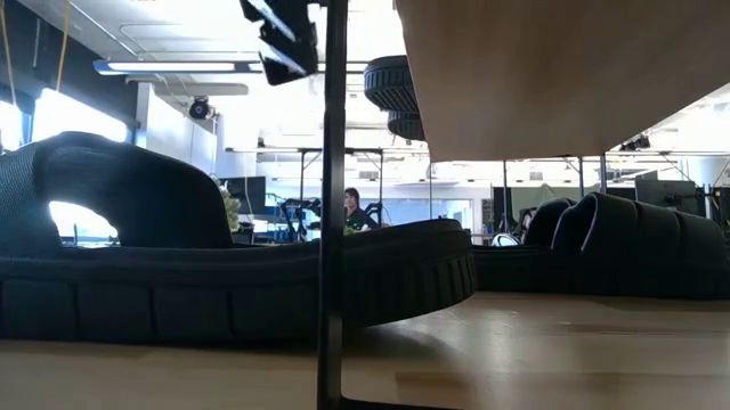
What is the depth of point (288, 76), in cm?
41.7
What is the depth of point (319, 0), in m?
0.38
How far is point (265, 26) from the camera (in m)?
0.36
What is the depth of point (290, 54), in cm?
33.4
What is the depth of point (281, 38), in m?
0.35
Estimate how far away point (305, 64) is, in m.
0.33
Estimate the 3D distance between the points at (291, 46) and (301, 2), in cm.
4.5
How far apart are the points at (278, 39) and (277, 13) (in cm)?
5.1
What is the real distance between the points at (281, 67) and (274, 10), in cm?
12.6
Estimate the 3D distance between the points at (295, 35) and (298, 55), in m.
0.04
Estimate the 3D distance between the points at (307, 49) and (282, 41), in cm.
2.9
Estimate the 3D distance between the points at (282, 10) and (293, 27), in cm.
1.8
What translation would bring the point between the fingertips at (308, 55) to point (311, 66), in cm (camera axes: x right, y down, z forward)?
0.1, 0.5, 1.3
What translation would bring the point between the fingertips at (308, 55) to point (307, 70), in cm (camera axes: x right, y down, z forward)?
-0.3, 0.8, 1.1
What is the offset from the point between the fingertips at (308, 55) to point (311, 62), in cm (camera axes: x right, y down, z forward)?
0.1, 0.0, 1.5
